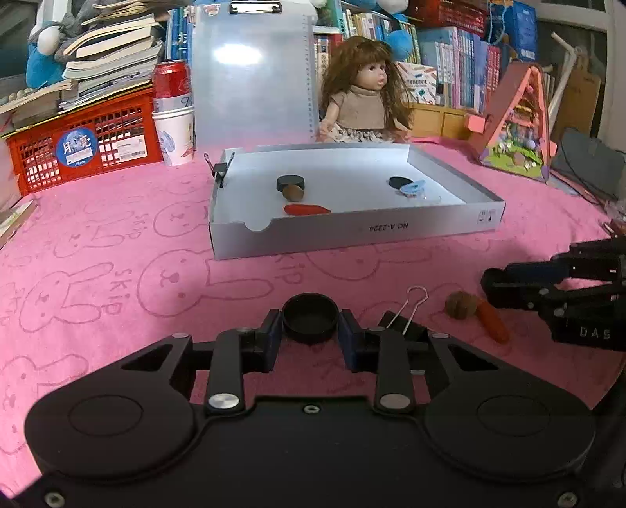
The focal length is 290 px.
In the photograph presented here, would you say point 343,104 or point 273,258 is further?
point 343,104

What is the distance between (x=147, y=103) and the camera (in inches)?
16.51

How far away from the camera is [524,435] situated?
3.8 centimetres

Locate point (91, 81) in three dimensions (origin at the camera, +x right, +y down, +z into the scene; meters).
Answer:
(-0.404, -0.302, 0.354)

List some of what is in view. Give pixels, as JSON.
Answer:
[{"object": "binder clip", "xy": [407, 317]}]

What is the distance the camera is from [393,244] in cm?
25.7

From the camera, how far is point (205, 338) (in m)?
0.17

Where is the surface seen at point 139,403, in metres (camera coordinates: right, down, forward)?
(-0.040, 0.037, 0.052)

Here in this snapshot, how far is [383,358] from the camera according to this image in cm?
8.0

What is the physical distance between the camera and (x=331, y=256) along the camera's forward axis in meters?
0.24

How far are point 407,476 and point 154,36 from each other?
613 millimetres

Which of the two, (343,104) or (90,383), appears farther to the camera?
(343,104)

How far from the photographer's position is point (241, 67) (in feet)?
1.46

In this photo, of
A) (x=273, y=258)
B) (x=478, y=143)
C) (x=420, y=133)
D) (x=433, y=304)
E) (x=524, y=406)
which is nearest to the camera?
(x=524, y=406)

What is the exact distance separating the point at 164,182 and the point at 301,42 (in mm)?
355

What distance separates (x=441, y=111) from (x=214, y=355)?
73.3 cm

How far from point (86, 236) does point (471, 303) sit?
1.237ft

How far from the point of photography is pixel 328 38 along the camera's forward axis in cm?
49.7
